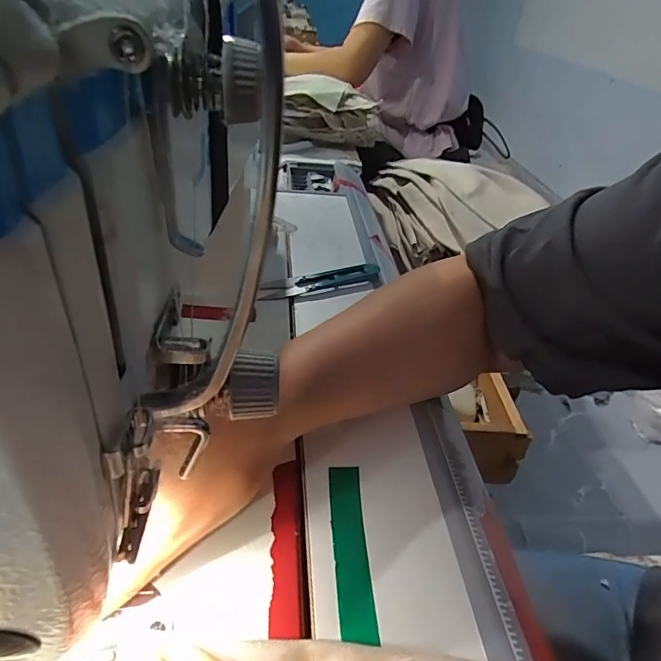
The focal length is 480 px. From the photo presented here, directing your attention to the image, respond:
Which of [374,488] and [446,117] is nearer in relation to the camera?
[374,488]

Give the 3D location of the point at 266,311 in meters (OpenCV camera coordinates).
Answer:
(-0.053, -0.015, 0.394)

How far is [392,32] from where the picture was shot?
1.047m

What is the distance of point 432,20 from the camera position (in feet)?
3.606

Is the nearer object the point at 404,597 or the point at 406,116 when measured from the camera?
the point at 404,597

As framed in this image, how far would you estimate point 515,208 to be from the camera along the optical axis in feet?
2.921

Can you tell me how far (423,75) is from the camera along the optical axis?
117.4cm

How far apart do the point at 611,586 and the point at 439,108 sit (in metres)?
1.124

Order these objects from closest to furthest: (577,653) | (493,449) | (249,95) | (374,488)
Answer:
1. (249,95)
2. (374,488)
3. (577,653)
4. (493,449)

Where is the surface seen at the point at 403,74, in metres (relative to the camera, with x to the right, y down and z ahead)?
(0.176, -0.616, 1.153)

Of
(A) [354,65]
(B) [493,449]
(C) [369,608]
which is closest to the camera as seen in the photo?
(C) [369,608]

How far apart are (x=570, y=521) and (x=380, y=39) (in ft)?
3.861

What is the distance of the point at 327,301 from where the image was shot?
1.361 feet

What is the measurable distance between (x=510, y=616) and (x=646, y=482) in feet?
4.049

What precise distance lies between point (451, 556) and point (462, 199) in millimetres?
742

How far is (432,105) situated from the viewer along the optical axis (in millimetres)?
1187

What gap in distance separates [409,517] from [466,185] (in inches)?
29.82

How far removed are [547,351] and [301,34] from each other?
1.754 metres

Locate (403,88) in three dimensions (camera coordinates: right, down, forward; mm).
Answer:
(181, -597, 1184)

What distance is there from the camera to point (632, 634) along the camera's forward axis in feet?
1.160

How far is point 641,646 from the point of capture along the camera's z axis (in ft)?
1.125

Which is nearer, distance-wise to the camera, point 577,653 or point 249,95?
point 249,95

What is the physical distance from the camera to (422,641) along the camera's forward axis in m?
0.209
